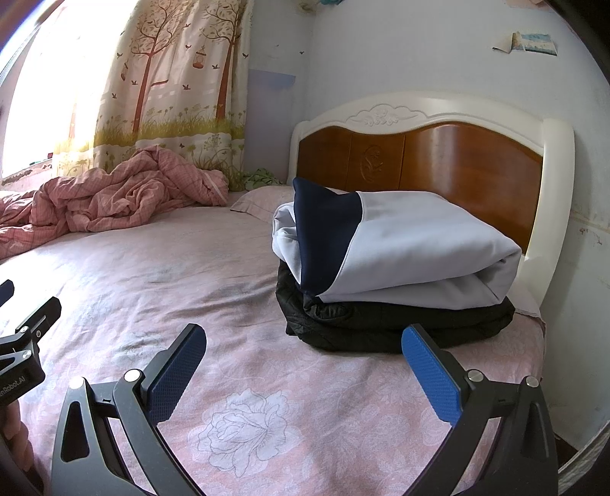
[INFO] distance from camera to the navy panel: 0.23 metres
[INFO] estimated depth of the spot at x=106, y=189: 0.59 metres
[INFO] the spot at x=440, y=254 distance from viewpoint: 0.19 metres
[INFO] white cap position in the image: not in this picture
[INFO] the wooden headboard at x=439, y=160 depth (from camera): 0.62 metres
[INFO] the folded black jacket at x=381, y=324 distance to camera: 0.22 metres
